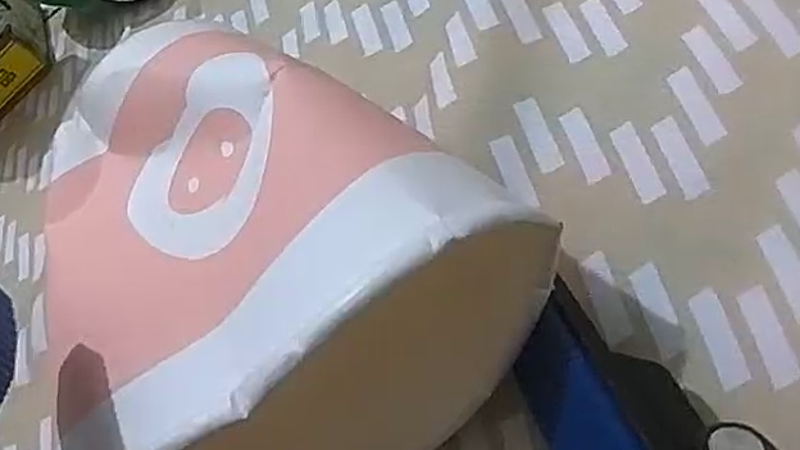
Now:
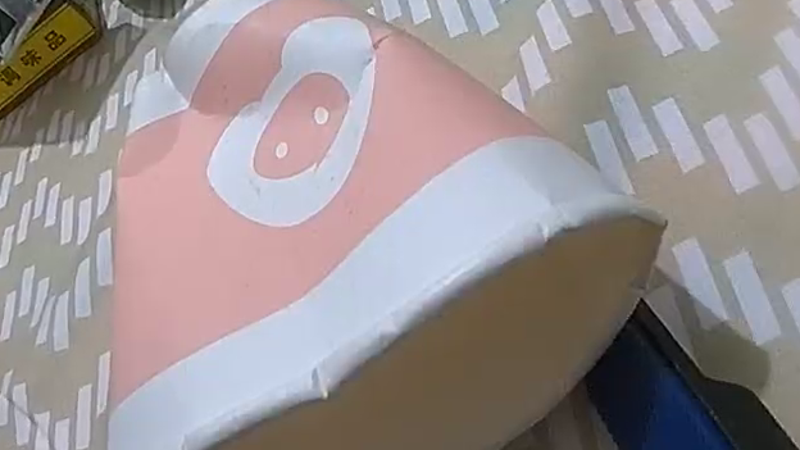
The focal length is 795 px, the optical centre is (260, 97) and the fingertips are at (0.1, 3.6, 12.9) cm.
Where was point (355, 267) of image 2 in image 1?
[263, 292]
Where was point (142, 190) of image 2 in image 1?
[69, 232]
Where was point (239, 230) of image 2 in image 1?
[157, 264]
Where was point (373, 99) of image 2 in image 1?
[272, 130]
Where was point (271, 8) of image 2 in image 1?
[173, 49]
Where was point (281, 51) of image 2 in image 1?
[185, 91]
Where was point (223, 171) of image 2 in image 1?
[141, 208]
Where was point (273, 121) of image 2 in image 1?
[184, 157]
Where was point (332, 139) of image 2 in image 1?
[238, 170]
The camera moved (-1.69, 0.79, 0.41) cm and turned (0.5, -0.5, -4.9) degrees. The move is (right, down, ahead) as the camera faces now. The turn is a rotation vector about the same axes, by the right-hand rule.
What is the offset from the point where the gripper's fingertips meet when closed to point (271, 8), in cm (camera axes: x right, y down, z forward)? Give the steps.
Match in image 1: (173, 49)
Lens distortion: small
With the camera's turn undone = (173, 49) rotated by (-0.5, 0.5, 4.9) degrees = (184, 49)
Shift in x = 184 − 271 = -87 px
Pixels from centre = 184 − 260 = -76 px
Depth = (focal length × move right − pixels from centre × move ahead) / shift = (795 × (-1.69) − (-76) × 0.41) / (-87) = (-1343.55 − (-31.16)) / (-87) = -1312.39 / (-87) = 15.1 cm
Right of the camera = (x − centre x) × depth / focal length = (271 − 260) × 15.1 / 795 = 0.2 cm
Down from the camera = (y − centre y) × depth / focal length = (8 − 97) × 15.1 / 795 = -1.7 cm
From the fingertips = (right, down, depth) − fingertips = (0.2, -1.7, 15.1) − (0.1, 3.6, 12.9) = (0.1, -5.3, 2.2) cm
Between the fingers? no
